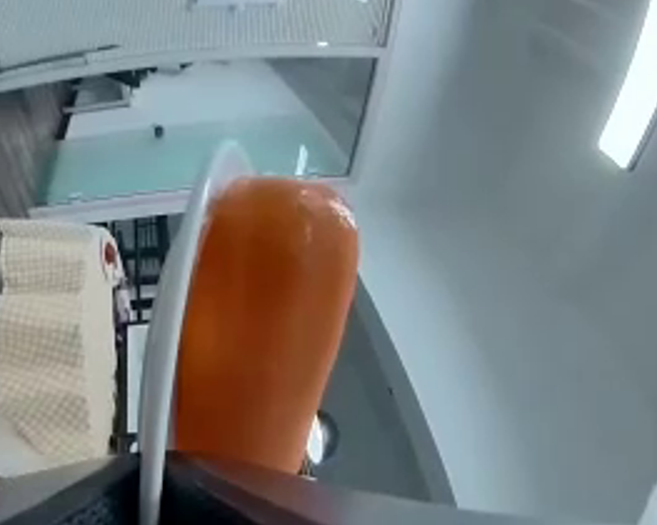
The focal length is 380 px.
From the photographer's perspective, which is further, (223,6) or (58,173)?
(58,173)

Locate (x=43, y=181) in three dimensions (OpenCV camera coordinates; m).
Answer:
(-1.866, -0.594, 2.020)

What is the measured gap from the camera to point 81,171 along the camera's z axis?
215.5 centimetres

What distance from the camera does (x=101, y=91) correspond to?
3.111 meters

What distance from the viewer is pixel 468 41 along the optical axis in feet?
7.173

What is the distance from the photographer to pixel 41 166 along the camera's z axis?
2113mm

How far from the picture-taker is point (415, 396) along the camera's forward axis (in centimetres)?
181.7

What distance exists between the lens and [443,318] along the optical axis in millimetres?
2179

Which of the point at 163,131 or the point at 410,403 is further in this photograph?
the point at 163,131

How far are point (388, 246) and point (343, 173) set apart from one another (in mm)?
551

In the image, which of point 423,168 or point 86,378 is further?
point 423,168

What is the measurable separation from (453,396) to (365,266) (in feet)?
2.787

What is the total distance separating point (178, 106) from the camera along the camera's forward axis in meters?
2.980

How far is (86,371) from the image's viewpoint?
24.10 inches

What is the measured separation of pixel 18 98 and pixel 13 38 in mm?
803

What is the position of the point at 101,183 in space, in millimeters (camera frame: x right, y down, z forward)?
(-1423, -540, 2107)

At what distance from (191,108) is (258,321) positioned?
3.334 metres

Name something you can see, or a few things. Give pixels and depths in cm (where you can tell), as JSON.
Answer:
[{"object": "orange food", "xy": [263, 313], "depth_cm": 10.4}, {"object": "plate", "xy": [163, 308]}]
